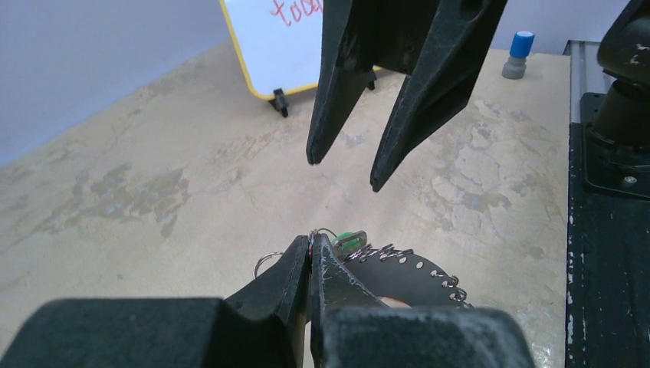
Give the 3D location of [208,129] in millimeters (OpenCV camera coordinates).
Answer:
(-181, -85, 491)

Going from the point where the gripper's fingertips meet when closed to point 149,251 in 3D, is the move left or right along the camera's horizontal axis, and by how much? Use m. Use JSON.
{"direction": "left", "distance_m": 0.176}

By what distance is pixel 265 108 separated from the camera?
52.1 centimetres

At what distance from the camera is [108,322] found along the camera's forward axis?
0.103ft

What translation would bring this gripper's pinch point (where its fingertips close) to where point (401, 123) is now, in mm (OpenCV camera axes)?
(37, -51, -12)

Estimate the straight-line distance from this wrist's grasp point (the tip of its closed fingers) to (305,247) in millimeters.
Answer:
25

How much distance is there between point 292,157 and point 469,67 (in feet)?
0.958

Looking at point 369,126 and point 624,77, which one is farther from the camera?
point 369,126

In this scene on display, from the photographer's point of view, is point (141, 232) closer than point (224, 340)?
No

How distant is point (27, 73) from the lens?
1.638ft

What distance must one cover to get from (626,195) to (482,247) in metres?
0.158

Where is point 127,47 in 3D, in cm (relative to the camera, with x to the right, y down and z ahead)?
(-38.2, -26.3, 61.6)

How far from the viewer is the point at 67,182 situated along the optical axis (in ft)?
1.414

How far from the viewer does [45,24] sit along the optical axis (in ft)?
1.649

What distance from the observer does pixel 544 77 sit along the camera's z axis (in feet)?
1.680

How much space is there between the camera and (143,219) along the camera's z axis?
0.367 meters

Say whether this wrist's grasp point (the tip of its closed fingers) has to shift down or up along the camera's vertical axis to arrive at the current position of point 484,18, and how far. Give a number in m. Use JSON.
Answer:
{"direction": "up", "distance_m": 0.093}

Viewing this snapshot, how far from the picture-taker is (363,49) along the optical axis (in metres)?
0.158

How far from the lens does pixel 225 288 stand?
29.6 centimetres

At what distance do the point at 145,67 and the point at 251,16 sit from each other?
0.321 meters

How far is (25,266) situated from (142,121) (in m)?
0.269

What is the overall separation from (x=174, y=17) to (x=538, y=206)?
29.14 inches

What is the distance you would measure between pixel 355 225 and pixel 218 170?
195mm

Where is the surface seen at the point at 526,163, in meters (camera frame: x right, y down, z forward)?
(0.225, -0.027, 0.375)

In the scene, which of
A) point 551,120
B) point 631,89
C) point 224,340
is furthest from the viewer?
point 551,120

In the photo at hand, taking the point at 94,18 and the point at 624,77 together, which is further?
the point at 94,18

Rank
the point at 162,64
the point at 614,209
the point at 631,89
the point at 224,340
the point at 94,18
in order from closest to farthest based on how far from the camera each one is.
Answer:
the point at 224,340 < the point at 614,209 < the point at 631,89 < the point at 94,18 < the point at 162,64
